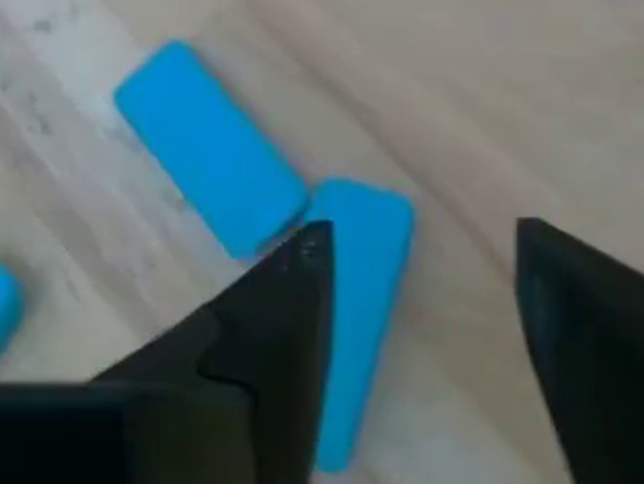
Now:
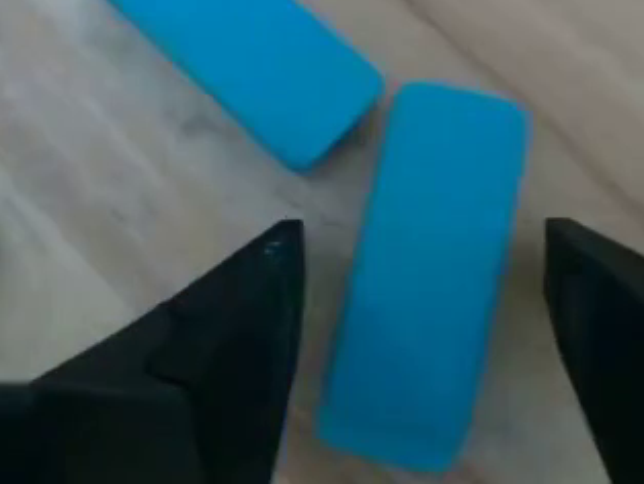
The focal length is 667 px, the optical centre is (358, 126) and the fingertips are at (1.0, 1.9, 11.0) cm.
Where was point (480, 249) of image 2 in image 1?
[370, 309]
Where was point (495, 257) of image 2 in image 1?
[383, 308]
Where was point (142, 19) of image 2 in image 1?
[145, 128]
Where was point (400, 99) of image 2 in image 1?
[320, 193]
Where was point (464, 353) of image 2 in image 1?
[353, 385]
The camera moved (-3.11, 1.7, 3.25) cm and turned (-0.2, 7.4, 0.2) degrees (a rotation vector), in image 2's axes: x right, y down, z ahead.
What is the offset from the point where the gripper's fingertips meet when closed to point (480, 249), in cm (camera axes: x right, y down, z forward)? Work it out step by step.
Match in image 1: (370, 309)
Lens distortion: small
Without the rotation = (370, 309) rotated by (0.2, -7.4, -0.2) degrees = (284, 308)
Disparity in x = 284 - 480 = -196 px
Pixels from centre = 284 - 358 = -74 px
Depth = (focal length × move right - pixels from centre × move ahead) / disparity = (667 × (-3.11) - (-74) × 3.25) / (-196) = (-2074.37 - (-240.5)) / (-196) = -1833.87 / (-196) = 9.4 cm
Right of the camera = (x - centre x) × depth / focal length = (480 - 358) × 9.4 / 667 = 1.7 cm
Down from the camera = (y - centre y) × depth / focal length = (249 - 126) × 9.4 / 667 = 1.7 cm
From the fingertips = (right, down, depth) - fingertips = (1.7, 1.7, 9.4) - (1.0, 1.9, 11.0) = (0.7, -0.2, -1.6) cm
Between the fingers? yes
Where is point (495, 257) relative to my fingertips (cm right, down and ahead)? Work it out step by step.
Match in image 1: (383, 308)
Lens distortion: small
Without the rotation = (383, 308) rotated by (0.2, -7.4, -0.2) degrees = (297, 306)
Disparity in x = 297 - 495 = -198 px
Pixels from centre = 297 - 358 = -61 px
Depth = (focal length × move right - pixels from centre × move ahead) / disparity = (667 × (-3.11) - (-61) × 3.25) / (-198) = (-2074.37 - (-198.25)) / (-198) = -1876.12 / (-198) = 9.5 cm
Right of the camera = (x - centre x) × depth / focal length = (495 - 358) × 9.5 / 667 = 2.0 cm
Down from the camera = (y - centre y) × depth / focal length = (257 - 126) × 9.5 / 667 = 1.9 cm
From the fingertips = (right, down, depth) - fingertips = (2.0, 1.9, 9.5) - (1.0, 1.9, 11.0) = (1.0, 0.0, -1.5) cm
Between the fingers? yes
